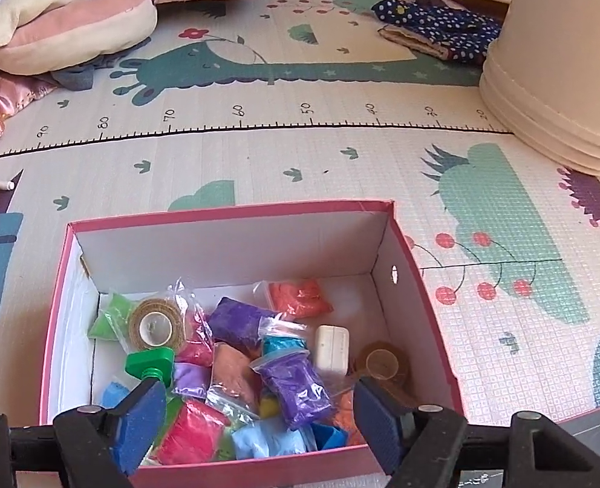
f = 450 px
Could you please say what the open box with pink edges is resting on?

The box is resting on a light mat printed with plants, animals and a ruler.

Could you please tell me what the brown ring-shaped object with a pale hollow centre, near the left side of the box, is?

A roll of tape

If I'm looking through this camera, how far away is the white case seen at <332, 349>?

Roughly 358 mm from the viewpoint.

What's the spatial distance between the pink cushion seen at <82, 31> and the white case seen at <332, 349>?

Looks like 618 mm.

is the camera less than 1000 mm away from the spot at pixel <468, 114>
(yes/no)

yes

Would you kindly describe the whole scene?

An open box with pink edges sits on a patterned play mat, holding small bags of brightly coloured material and a few other small items. Around it are a cushion, some fabric and a large pale container. Two dark gripper fingers reach in from the bottom of the view.

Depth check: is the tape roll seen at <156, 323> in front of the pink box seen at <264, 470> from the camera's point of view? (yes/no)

no

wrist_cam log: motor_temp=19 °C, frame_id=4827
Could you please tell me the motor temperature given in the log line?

The motor temperature in the log line is 19 °C.

